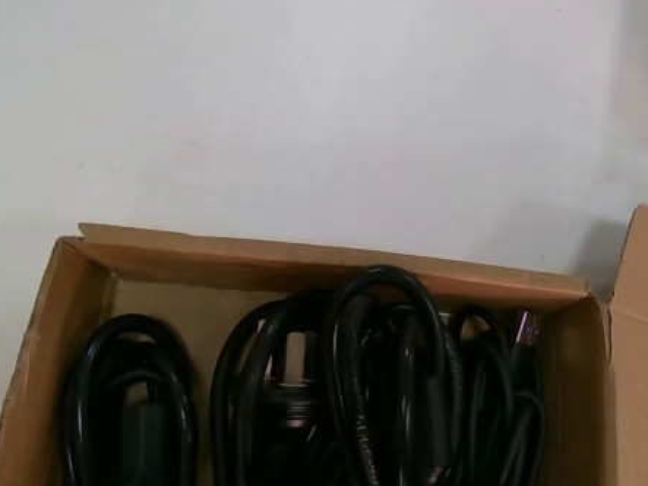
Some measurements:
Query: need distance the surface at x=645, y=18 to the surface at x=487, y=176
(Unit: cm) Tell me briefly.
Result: Straight line: 13.1 cm.
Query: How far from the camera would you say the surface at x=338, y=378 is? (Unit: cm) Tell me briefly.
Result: Somewhere near 15.4 cm.
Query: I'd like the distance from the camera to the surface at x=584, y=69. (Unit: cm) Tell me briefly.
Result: It's about 27.5 cm away.
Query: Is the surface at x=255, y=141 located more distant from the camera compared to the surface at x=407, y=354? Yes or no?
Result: Yes.
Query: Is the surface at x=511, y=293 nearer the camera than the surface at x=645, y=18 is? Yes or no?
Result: Yes.
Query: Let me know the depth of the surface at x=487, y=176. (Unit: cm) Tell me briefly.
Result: Roughly 25.2 cm from the viewpoint.
